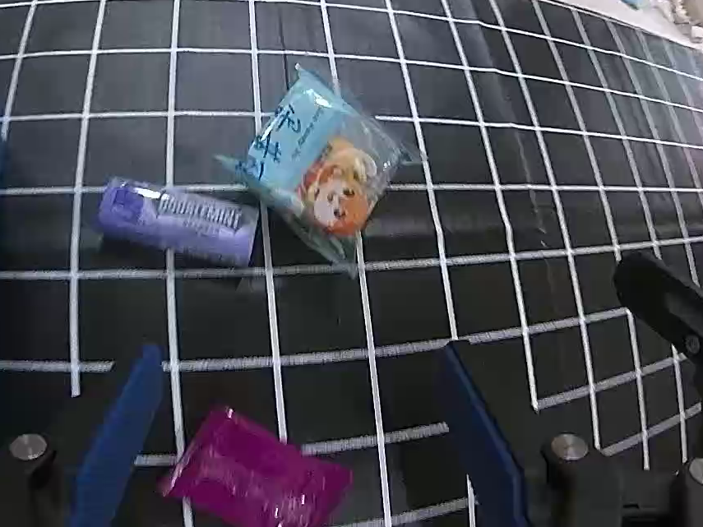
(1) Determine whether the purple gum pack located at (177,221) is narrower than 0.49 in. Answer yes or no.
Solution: No
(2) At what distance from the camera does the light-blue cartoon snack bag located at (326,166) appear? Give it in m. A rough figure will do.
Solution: I'd estimate 0.25 m.
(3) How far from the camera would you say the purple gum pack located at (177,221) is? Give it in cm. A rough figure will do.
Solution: Close to 24 cm.
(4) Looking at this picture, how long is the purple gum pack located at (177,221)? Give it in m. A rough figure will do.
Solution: About 0.08 m, I think.
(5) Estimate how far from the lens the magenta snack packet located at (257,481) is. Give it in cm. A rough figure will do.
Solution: The depth is 21 cm.
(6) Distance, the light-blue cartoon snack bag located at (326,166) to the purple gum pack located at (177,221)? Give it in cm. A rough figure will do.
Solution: I get 8 cm.
